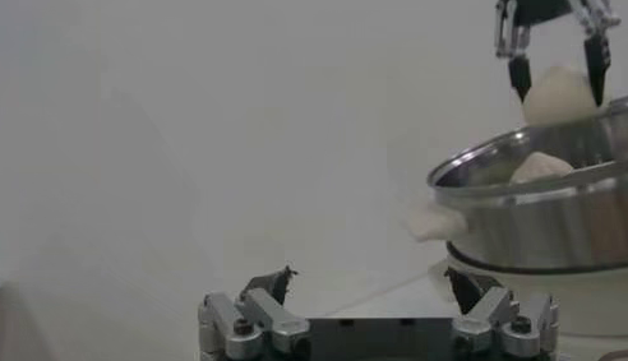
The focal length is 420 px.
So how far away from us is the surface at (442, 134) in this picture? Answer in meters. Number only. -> 0.716
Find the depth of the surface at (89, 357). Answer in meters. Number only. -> 0.685
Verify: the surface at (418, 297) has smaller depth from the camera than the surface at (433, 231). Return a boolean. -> false
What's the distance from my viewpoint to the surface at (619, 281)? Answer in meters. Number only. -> 0.244
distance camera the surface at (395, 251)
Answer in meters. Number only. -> 0.729
